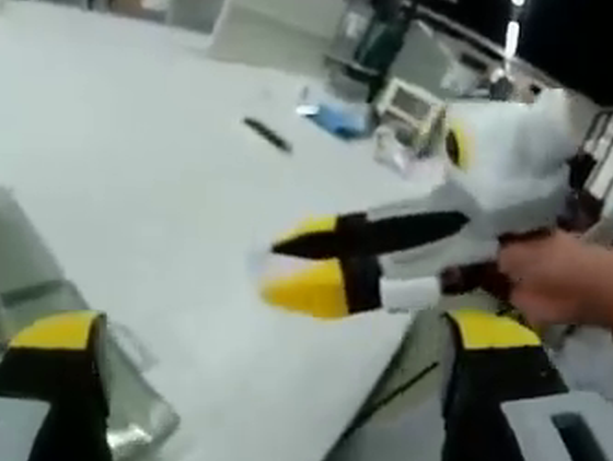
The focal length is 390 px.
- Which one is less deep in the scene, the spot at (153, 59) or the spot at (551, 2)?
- The closer one is the spot at (153, 59).
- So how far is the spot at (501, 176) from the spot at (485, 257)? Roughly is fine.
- Somewhere around 2 inches.
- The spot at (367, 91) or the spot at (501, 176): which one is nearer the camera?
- The closer one is the spot at (501, 176).
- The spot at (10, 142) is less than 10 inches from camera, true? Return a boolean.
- False
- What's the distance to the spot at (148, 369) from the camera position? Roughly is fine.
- Somewhere near 10 inches.
